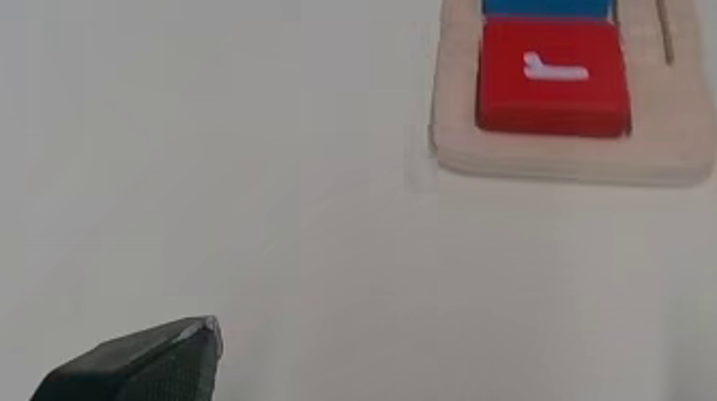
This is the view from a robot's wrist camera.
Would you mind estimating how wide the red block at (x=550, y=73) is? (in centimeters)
approx. 3.1 cm
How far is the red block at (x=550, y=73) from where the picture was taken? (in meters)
approx. 0.186 m
